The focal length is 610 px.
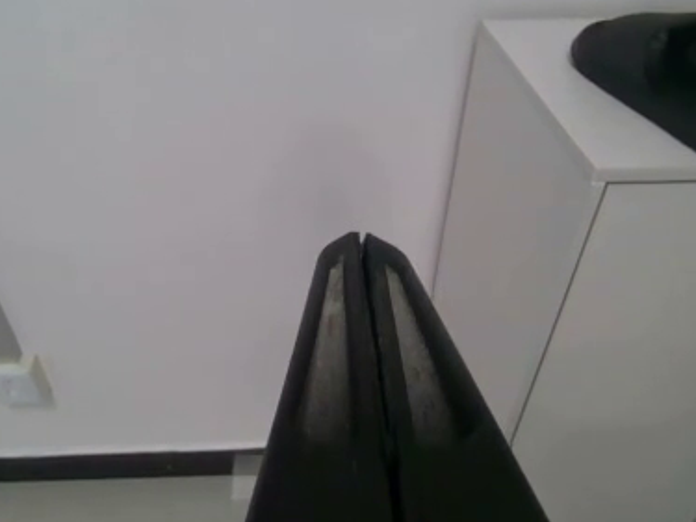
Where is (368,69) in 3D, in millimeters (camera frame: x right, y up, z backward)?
(17, 172, -558)

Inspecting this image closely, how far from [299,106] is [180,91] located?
4.30 inches

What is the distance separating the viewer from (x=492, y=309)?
527 mm

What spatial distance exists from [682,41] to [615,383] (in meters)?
0.233

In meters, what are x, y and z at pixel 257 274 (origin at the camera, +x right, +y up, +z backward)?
(-0.106, -0.015, -0.693)

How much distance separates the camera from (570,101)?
0.407m

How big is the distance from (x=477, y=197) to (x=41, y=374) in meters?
0.590

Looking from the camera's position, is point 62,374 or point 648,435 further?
point 62,374

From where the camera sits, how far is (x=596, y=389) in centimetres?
45.2

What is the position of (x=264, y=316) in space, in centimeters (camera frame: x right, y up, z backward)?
(-10.4, -6.8, -73.8)

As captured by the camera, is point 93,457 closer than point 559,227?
No

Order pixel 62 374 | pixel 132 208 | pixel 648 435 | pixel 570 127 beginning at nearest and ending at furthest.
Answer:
1. pixel 570 127
2. pixel 648 435
3. pixel 132 208
4. pixel 62 374

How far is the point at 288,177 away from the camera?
61.9cm

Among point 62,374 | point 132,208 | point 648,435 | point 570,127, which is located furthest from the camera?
point 62,374

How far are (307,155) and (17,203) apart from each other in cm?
30.0

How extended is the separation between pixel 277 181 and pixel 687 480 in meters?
0.483

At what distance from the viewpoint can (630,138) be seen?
367 mm

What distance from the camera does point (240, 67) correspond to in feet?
1.782

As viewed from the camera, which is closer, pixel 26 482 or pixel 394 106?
pixel 394 106

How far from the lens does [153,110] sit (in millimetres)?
557

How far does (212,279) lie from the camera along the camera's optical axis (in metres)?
0.693

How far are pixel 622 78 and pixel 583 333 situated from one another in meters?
0.167

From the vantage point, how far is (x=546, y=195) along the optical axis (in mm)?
405
